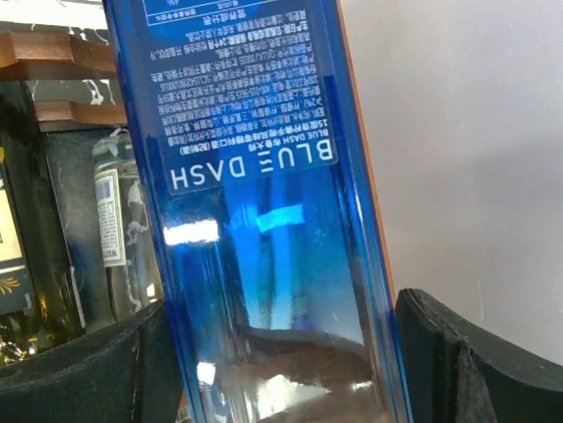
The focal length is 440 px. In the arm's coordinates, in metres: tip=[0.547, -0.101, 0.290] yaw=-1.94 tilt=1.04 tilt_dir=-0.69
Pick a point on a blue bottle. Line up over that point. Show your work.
Blue bottle: at (233, 65)
Where the gripper would land: (298, 296)
Offset right in the picture ≈ -0.034 m
Offset up in the picture ≈ 0.059 m
Picture right, in the arm's axes = (cos(yaw), sin(yaw)) = (cos(-1.94), sin(-1.94)) = (-0.361, -0.933)
Picture up, in the arm's axes = (-sin(yaw), cos(yaw)) = (0.933, -0.361)
Move = offset right × picture right + offset up × picture up = -0.034 × (-0.361, -0.933) + 0.059 × (0.933, -0.361) = (0.067, 0.010) m
New position = tip + move = (0.547, -0.101) + (0.067, 0.010) = (0.614, -0.091) m
Length of the move = √(0.067² + 0.010²) = 0.068 m
Lined up before moving (within 0.02 m)? 0.068 ≥ 0.02, so no
